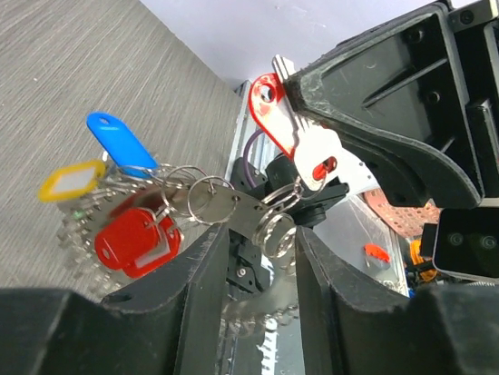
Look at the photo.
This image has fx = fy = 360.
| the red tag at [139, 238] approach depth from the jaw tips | 1.1 centimetres |
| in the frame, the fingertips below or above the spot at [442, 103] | below |
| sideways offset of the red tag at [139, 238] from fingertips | 6.0 centimetres to the left |
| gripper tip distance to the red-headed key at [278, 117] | 4.8 centimetres |
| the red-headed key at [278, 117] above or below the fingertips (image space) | above |
